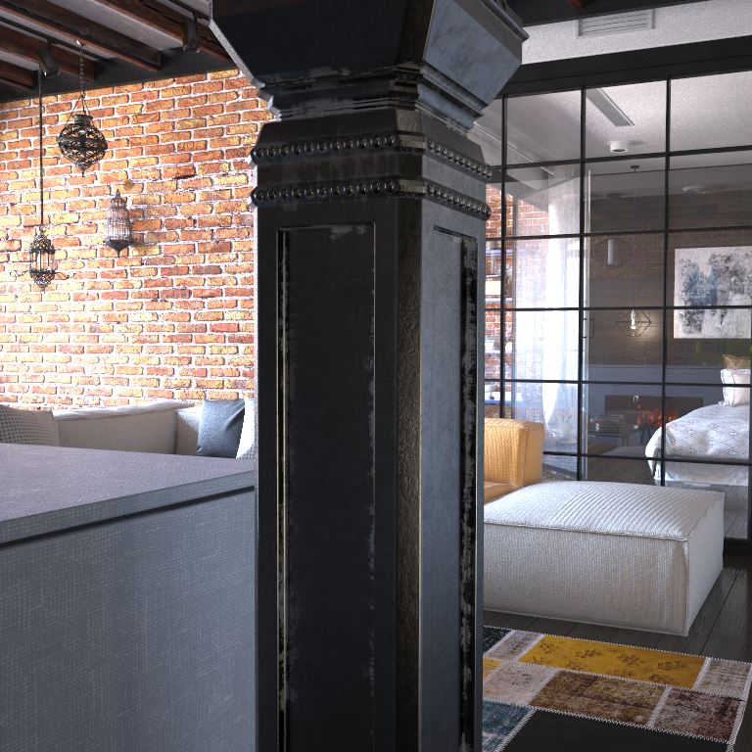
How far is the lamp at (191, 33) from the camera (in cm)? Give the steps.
Edges: (188, 19), (191, 53)
Actual size ≈ 17.5 cm
Size in the image = √((191 − 188)² + (53 − 19)²) = 34 px
Focal length ≈ 870 px
Depth = focal length × actual size / size in the image = 870 × 17.5 / 34 = 447.8 cm
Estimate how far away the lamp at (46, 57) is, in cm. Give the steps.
Edges: (42, 47), (52, 77)
Actual size ≈ 17.9 cm
Size in the image = √((52 − 42)² + (77 − 47)²) = 32 px
Depth = focal length × actual size / size in the image = 870 × 17.9 / 32 = 486.7 cm
